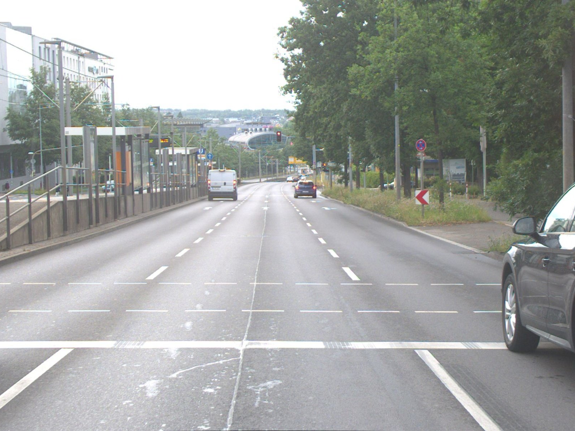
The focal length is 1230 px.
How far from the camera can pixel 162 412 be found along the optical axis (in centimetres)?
835

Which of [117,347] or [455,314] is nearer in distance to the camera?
[117,347]

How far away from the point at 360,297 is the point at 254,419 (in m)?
8.92

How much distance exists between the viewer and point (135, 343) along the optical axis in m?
11.9

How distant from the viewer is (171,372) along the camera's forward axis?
1023 centimetres

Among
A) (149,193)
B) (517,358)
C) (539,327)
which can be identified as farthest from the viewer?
(149,193)

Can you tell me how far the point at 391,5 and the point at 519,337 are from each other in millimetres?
40976

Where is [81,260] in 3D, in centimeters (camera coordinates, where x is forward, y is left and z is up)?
(2416, 405, -87)

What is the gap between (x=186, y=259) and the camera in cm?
2451

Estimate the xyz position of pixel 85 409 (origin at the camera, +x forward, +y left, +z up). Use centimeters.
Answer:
(844, 138, -133)

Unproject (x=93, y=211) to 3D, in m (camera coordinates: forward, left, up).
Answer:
(36.64, 5.78, 0.13)

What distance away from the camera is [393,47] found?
45127 mm

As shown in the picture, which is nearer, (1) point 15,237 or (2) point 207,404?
(2) point 207,404

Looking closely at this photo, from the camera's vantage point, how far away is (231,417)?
819cm

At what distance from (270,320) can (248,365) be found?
3479 mm

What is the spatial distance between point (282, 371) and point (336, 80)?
48212 millimetres

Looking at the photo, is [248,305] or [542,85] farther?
[542,85]

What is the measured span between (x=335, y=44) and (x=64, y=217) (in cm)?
2513

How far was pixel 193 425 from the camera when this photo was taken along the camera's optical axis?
7913 millimetres

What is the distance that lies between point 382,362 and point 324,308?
4.92 meters

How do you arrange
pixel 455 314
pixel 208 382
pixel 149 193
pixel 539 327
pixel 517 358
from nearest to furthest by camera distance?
pixel 208 382 < pixel 539 327 < pixel 517 358 < pixel 455 314 < pixel 149 193

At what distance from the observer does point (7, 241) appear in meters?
25.2

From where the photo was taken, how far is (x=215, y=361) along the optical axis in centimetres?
1068
